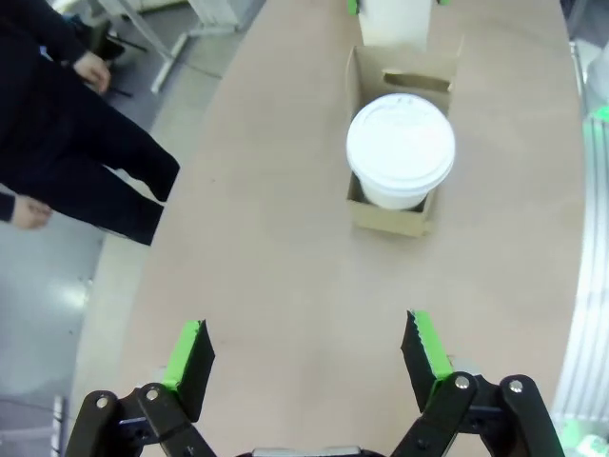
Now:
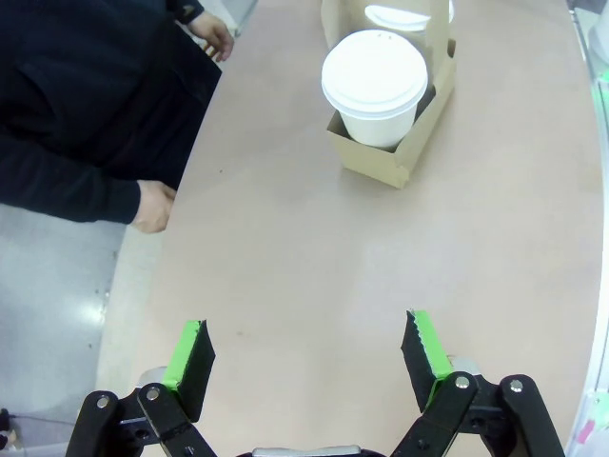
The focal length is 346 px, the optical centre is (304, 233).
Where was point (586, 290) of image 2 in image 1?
[557, 322]
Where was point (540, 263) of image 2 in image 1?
[514, 293]
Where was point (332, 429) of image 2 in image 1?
[307, 436]
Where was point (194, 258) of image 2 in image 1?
[183, 263]
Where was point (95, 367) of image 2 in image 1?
[75, 355]
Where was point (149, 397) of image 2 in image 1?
on the gripper
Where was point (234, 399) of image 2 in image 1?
[215, 401]
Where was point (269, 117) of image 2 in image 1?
[264, 130]
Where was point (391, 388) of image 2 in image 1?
[364, 401]
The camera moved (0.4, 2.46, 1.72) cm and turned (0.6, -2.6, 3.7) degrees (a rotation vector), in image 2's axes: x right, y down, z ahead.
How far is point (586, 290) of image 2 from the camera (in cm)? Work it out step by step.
In image 1: (557, 322)
Lens distortion: too large to triangulate
Depth by eye ~ 30.3 cm
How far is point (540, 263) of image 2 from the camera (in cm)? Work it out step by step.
In image 1: (514, 293)
Lens distortion: too large to triangulate
Depth by eye ~ 33.2 cm
